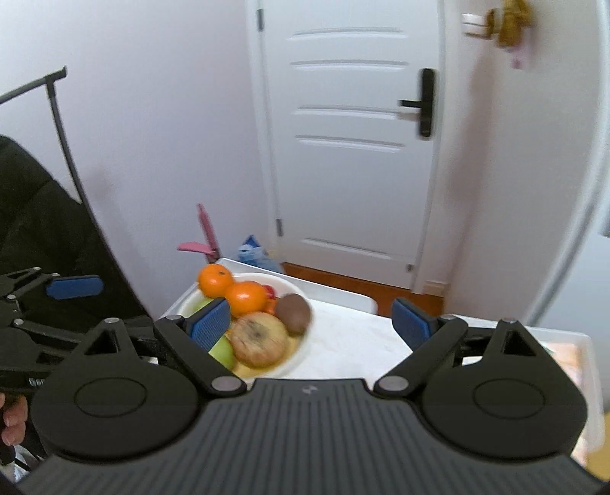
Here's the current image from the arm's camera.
> Measure the straight-line distance from the surface at 386,279 to the green apple near 223,352. Report lengths in cm. Just the number.
132.9
> Measure the straight-line distance from the surface at 428,46 to the surface at 333,189. Report lengths in cm. Just the number.
79.0
> Measure the straight-line distance from the surface at 158,217 to the surface at 222,70. Report lengths in cm. Just the number.
64.1
> Measure the straight-line distance from the surface at 470,303 to the surface at 465,73. Report lengths in cm. Just the number.
85.2
